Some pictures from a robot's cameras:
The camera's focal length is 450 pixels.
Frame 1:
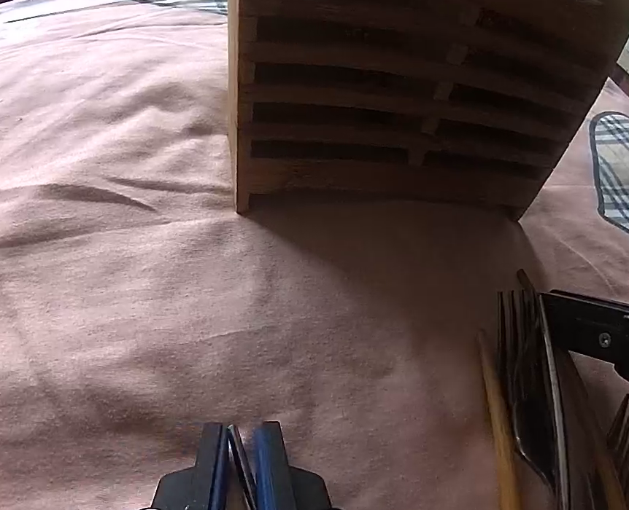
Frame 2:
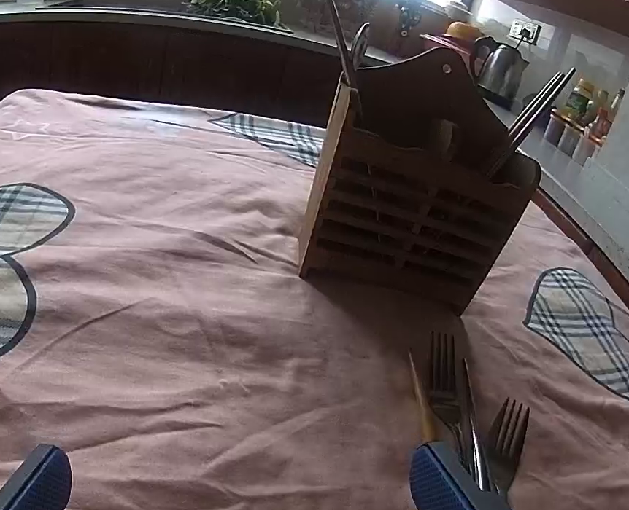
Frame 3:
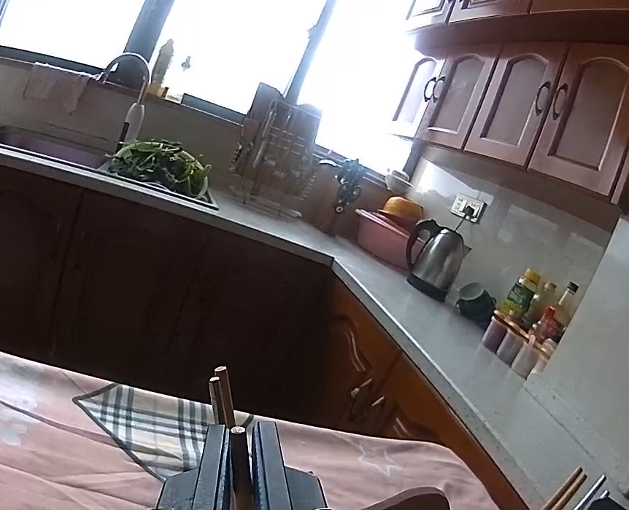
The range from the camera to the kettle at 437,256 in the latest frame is 142.6 cm.
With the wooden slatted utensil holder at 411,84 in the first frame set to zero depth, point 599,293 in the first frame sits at 4.6 cm.
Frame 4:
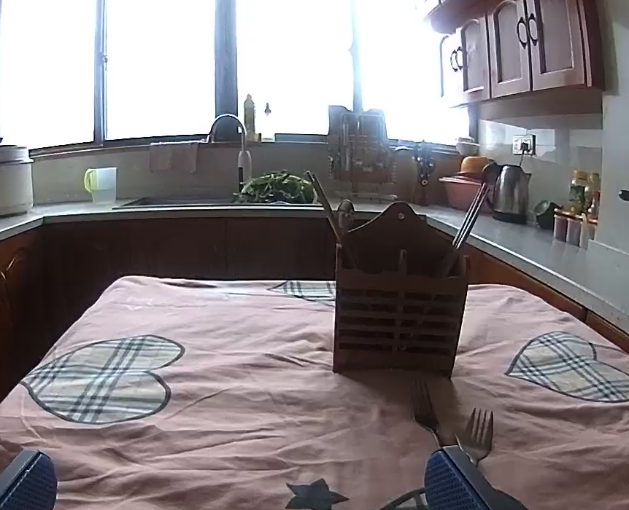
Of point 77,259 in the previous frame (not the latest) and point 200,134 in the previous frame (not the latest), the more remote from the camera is point 200,134 in the previous frame (not the latest).
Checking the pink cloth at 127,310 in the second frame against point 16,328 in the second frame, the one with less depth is point 16,328 in the second frame.
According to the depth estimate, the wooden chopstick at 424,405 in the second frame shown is 25.2 cm from the camera.
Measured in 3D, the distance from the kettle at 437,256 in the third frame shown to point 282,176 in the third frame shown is 58.8 cm.
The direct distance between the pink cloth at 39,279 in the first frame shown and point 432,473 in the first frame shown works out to 14.4 cm.
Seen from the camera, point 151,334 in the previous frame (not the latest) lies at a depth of 120.6 cm.
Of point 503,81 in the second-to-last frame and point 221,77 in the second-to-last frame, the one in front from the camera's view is point 503,81 in the second-to-last frame.
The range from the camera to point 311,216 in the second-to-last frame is 168.2 cm.
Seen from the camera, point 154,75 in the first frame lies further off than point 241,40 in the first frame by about 10.5 cm.
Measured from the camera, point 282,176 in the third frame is 155.5 cm away.
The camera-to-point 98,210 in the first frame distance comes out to 15.9 cm.
